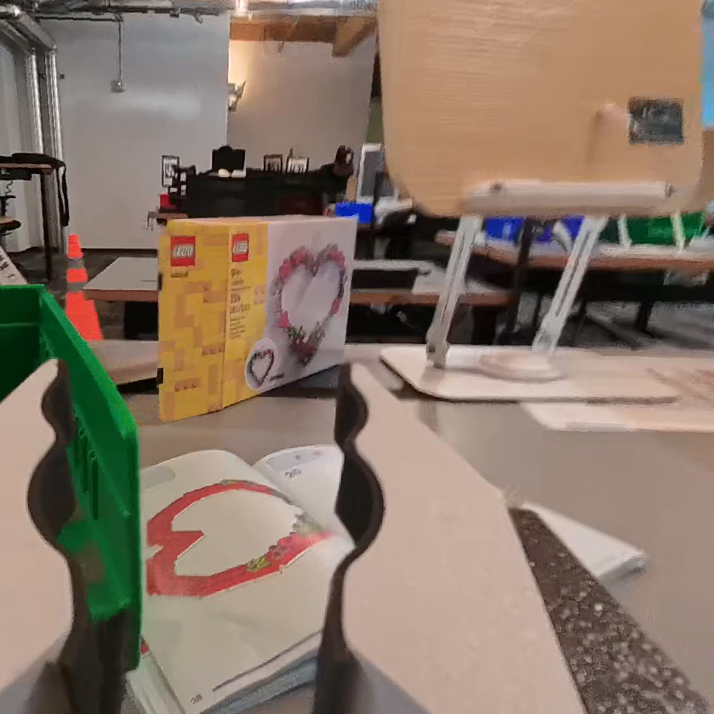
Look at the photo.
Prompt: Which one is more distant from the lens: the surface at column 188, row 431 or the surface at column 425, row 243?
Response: surface at column 425, row 243

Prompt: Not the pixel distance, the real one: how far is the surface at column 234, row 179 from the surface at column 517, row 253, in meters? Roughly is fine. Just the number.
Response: 1.5

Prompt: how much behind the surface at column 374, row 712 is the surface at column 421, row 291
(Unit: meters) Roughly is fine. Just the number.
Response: 1.8

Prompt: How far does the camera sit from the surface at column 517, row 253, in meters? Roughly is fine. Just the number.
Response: 2.0

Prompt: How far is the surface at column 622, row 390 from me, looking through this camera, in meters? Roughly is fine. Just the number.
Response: 0.6

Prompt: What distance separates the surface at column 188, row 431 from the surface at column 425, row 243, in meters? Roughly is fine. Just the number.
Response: 3.2

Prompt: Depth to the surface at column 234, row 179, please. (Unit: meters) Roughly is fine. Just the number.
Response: 2.9

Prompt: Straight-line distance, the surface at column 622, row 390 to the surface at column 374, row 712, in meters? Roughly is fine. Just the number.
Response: 0.6

